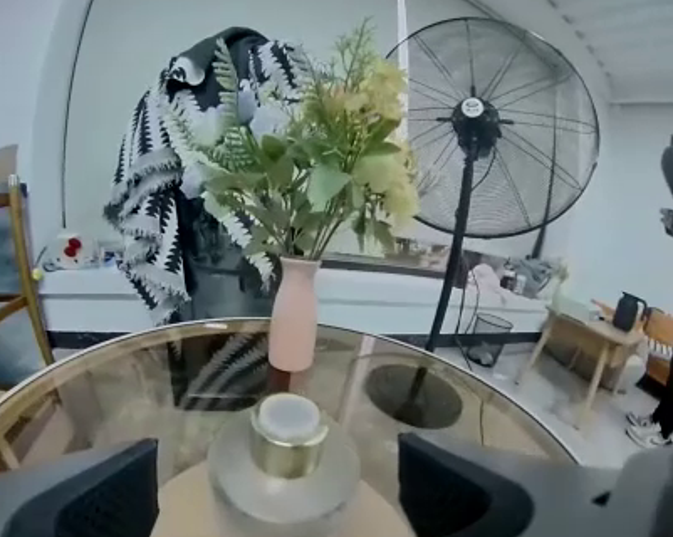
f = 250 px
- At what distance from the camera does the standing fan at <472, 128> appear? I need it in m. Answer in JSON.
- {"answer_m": 0.773}
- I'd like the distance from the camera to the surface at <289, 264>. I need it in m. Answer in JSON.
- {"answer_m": 0.263}
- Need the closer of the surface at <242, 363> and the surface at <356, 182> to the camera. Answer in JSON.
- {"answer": "surface at <356, 182>"}
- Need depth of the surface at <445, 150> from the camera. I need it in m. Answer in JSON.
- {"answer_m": 0.834}
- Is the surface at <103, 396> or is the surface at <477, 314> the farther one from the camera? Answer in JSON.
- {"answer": "surface at <477, 314>"}
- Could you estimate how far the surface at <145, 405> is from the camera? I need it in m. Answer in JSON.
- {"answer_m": 0.180}
